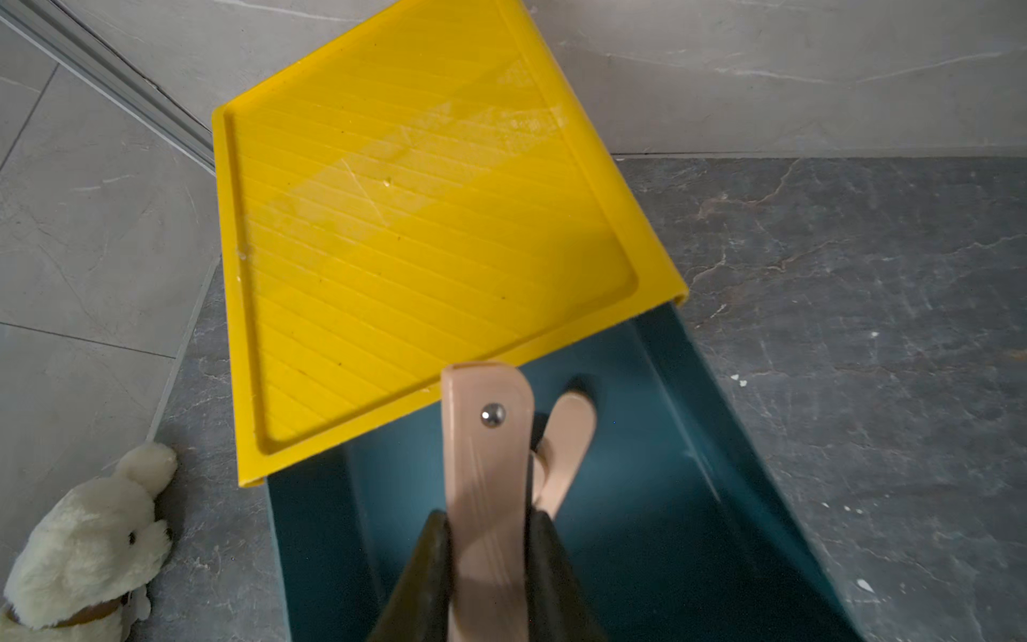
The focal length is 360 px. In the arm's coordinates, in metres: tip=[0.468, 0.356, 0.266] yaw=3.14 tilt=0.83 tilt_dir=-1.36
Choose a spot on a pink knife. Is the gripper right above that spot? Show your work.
Pink knife: pixel (483, 444)
Going straight down, the gripper lands at: (496, 527)
Error right in the picture ~ 0.002 m
Error up in the picture ~ 0.018 m
Picture right, in the arm's axes = (cos(yaw), sin(yaw)) = (cos(3.14), sin(3.14)) = (-1.000, 0.002)
Picture up, in the arm's axes = (-sin(yaw), cos(yaw)) = (-0.002, -1.000)
Move = error right * picture right + error up * picture up = 0.002 * (-1.000, 0.002) + 0.018 * (-0.002, -1.000) = (-0.002, -0.018) m
Target = tip + move = (0.468, 0.356) + (-0.002, -0.018) = (0.466, 0.338) m
Distance to move = sqrt((-0.002)**2 + (-0.018)**2) = 0.018 m
Lined up (within 0.02 m)? 0.018 < 0.02, so yes
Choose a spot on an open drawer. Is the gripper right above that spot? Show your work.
Open drawer: pixel (694, 472)
Going straight down, the gripper lands at: (496, 527)
Error right in the picture ~ 0.074 m
Error up in the picture ~ 0.011 m
Picture right, in the arm's axes = (cos(yaw), sin(yaw)) = (cos(3.14), sin(3.14)) = (-1.000, 0.002)
Picture up, in the arm's axes = (-sin(yaw), cos(yaw)) = (-0.002, -1.000)
Move = error right * picture right + error up * picture up = 0.074 * (-1.000, 0.002) + 0.011 * (-0.002, -1.000) = (-0.074, -0.011) m
Target = tip + move = (0.468, 0.356) + (-0.074, -0.011) = (0.394, 0.345) m
Distance to move = sqrt((-0.074)**2 + (-0.011)**2) = 0.075 m
Lined up (within 0.02 m)? 0.075 >= 0.02, so no
